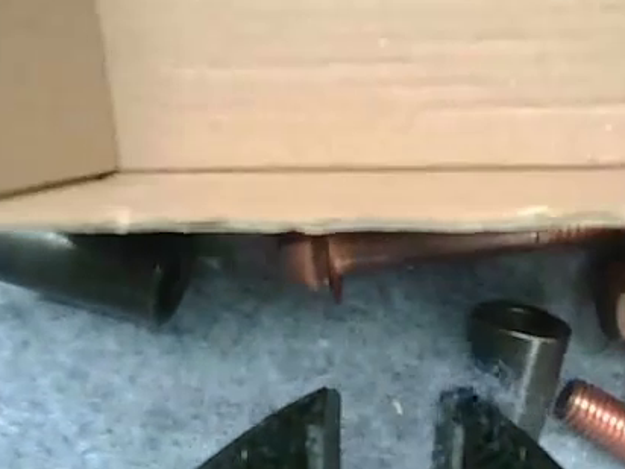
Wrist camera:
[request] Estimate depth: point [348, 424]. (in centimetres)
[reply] 13.8 centimetres
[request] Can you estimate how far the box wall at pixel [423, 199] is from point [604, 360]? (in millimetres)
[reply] 62 millimetres
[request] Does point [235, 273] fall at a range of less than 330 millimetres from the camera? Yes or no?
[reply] yes
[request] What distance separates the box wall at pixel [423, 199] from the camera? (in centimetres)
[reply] 9.0 centimetres
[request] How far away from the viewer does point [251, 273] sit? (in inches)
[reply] 5.3 inches
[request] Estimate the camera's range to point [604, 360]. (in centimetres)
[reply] 12.5 centimetres
